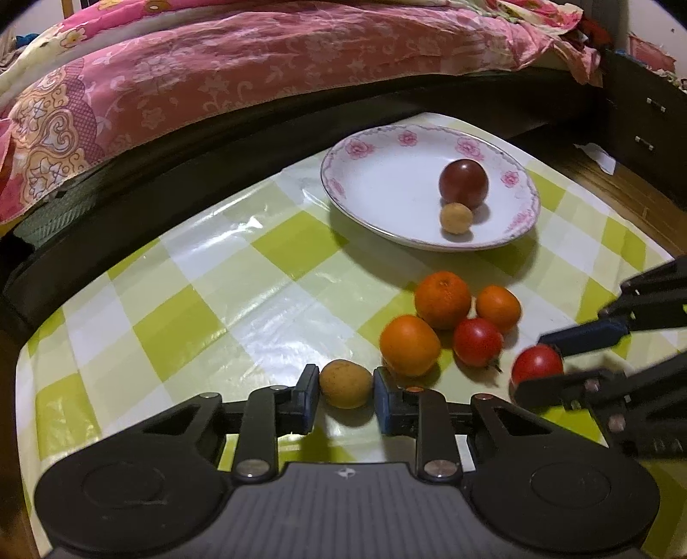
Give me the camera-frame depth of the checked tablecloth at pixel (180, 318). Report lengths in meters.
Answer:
around 0.198 meters
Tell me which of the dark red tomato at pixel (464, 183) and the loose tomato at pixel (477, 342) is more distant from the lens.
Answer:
the dark red tomato
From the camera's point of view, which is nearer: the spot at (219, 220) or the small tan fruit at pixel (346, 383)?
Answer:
the small tan fruit at pixel (346, 383)
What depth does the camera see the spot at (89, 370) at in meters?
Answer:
around 0.168 meters
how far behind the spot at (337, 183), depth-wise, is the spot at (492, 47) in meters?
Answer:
around 0.116 meters
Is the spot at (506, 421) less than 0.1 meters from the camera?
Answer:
yes
